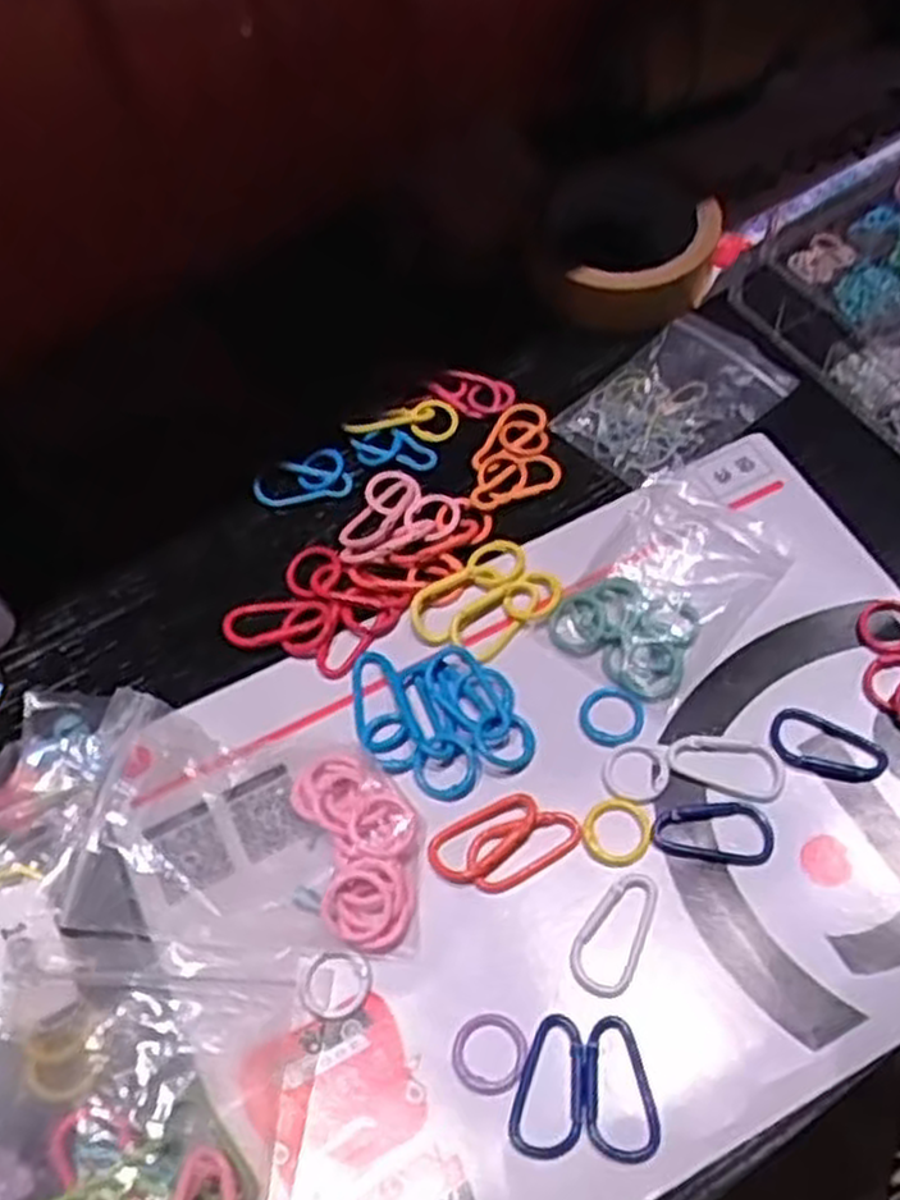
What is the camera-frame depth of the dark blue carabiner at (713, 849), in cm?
38.1
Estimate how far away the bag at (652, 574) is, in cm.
42.8
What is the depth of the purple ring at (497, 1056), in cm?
34.6
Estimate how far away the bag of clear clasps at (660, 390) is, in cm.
47.8
